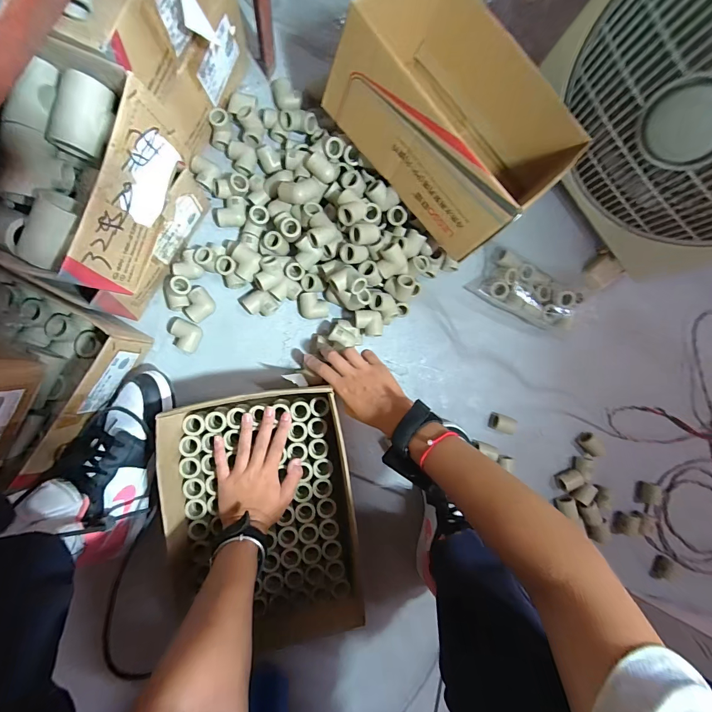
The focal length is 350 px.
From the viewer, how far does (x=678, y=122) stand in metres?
0.40

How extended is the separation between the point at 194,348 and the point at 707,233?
71.8 centimetres

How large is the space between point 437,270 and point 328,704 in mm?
708

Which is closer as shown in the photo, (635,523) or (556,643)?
(556,643)

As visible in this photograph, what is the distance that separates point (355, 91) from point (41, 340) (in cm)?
54.1

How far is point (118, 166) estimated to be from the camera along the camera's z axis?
0.32m

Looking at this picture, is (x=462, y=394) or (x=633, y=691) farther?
(x=462, y=394)

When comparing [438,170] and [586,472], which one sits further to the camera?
[586,472]

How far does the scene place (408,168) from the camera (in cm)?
45.1

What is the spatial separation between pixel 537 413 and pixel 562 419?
47 millimetres

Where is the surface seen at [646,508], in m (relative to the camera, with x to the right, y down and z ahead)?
(0.520, 0.274, 0.623)

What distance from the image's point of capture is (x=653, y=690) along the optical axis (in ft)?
0.59

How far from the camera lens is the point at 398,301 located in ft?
1.79

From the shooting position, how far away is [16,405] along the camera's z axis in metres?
0.36

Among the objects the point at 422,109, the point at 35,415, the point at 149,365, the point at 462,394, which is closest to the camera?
the point at 422,109

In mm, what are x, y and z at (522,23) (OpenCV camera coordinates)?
(294, -585, 613)

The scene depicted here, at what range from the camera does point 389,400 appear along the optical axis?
435 mm

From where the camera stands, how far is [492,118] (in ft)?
1.76

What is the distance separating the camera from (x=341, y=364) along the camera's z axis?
468mm

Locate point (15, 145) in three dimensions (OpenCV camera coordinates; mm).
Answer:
(-321, -198, 328)

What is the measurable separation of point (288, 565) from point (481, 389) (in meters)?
0.41

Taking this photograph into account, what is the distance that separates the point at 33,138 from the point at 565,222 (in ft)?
2.42

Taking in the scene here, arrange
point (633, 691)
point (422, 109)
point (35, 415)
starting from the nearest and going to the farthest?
point (633, 691)
point (422, 109)
point (35, 415)
